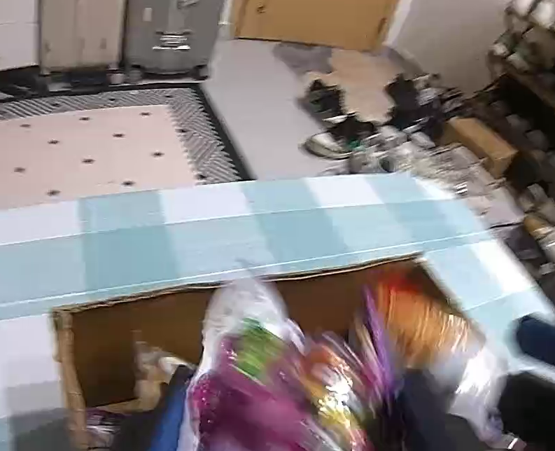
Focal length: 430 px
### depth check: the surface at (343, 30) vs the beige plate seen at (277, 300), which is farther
Not in this picture.

